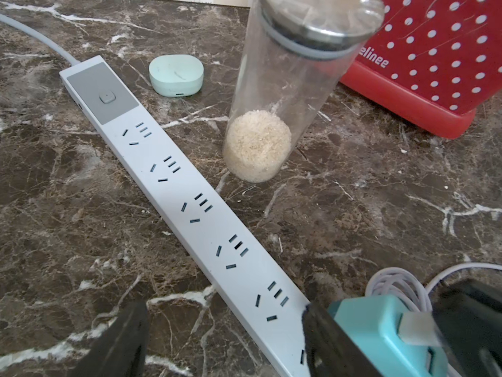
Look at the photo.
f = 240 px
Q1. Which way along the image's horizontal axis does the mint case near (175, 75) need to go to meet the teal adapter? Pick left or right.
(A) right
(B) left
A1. A

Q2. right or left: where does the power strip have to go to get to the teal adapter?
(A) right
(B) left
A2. A

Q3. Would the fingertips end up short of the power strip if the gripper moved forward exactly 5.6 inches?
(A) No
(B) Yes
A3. A

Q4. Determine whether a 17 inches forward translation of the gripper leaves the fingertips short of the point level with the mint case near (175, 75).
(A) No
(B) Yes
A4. A

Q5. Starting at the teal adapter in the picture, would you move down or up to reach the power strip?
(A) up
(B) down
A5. A

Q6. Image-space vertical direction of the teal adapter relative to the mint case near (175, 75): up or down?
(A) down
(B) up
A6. A

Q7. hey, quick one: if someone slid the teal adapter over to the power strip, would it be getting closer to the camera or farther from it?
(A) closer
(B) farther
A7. B

